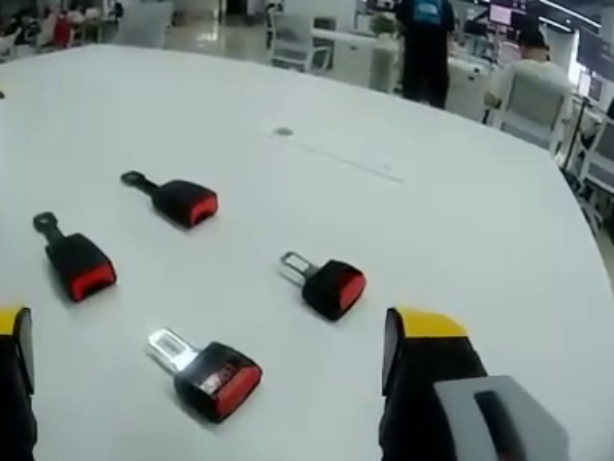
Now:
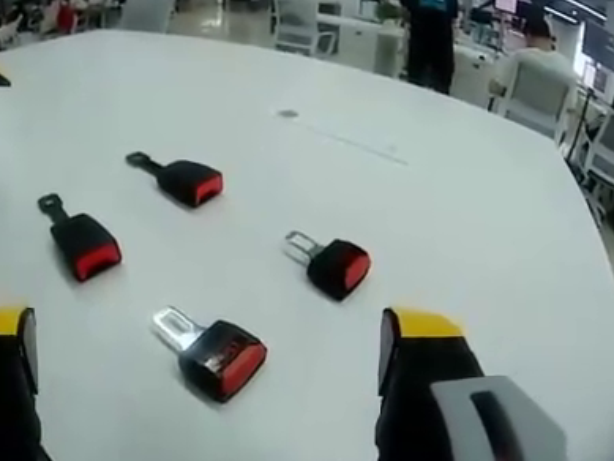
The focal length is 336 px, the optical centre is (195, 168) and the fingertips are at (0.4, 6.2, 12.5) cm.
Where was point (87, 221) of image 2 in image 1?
[82, 241]
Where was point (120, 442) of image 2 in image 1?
out of view
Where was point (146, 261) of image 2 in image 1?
[140, 282]
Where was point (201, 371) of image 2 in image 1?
[196, 392]
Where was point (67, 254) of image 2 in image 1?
[62, 274]
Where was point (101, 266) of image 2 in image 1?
[96, 286]
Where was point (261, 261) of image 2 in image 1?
[256, 282]
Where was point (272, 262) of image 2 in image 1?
[267, 283]
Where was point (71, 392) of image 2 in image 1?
[67, 410]
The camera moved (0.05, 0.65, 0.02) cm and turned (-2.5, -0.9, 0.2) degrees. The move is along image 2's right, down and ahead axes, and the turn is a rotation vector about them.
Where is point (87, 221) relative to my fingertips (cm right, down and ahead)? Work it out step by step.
In image 1: (82, 241)
Lens distortion: small
Without the rotation = (82, 241) rotated by (2.5, 0.9, -0.2) degrees = (89, 226)
Shift in y = 226 - 221 = 5 px, too small to triangulate
Depth by eye ≈ 33.0 cm
Right of the camera ≈ -11.1 cm
Down from the camera ≈ 5.5 cm
From the fingertips = (right, down, depth) - fingertips = (-11.1, 5.5, 33.0) - (0.4, 6.2, 12.5) = (-11.5, -0.7, 20.5) cm
Between the fingers? no
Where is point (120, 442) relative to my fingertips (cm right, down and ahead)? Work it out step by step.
In image 1: out of view, so can't triangulate
Depth by eye ≈ 16.4 cm
Right of the camera ≈ -5.0 cm
Down from the camera ≈ 18.3 cm
From the fingertips = (right, down, depth) - fingertips = (-5.0, 18.3, 16.4) - (0.4, 6.2, 12.5) = (-5.4, 12.1, 3.9) cm
Between the fingers? no
